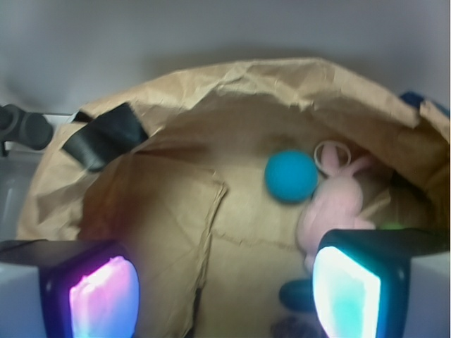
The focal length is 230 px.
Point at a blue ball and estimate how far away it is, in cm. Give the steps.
Location: (292, 175)
Endpoints: (264, 176), (318, 176)
Apparent size = 318 - 264 = 54 px
Physical size ≈ 3.9 cm
Depth = focal length × physical size / apparent size = 230 × 3.9 / 54 = 16.6 cm
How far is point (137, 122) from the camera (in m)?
0.122
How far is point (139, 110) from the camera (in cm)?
12.1
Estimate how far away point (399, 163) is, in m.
0.136
